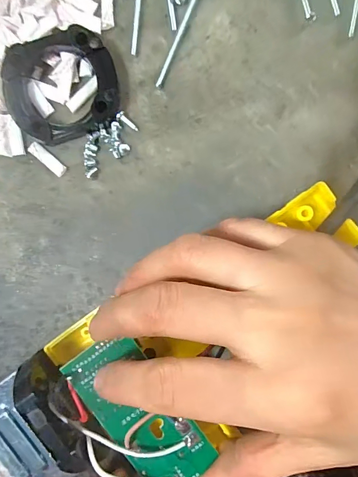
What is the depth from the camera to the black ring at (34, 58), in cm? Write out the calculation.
Opposite edges: (5, 105), (115, 69)
Physical size across the line of sight ≈ 6.0 cm
Size in the image = √((115 - 5)² + (105 - 69)²) = 116 px
Focal length ≈ 350 px
Distance from the camera = focal length · physical size / size in the image = 350 · 6.0 / 116 = 18.1 cm
